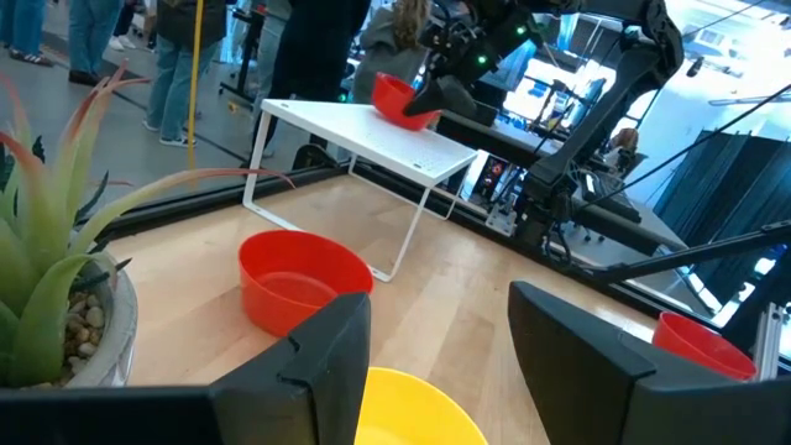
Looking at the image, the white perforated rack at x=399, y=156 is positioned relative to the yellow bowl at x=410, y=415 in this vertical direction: up.
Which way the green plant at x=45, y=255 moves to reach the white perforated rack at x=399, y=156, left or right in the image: right.
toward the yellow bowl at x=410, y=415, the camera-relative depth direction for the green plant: farther
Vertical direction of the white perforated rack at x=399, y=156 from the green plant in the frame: up
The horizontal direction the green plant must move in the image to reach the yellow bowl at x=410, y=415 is right.
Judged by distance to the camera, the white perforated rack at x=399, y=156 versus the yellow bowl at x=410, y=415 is farther.
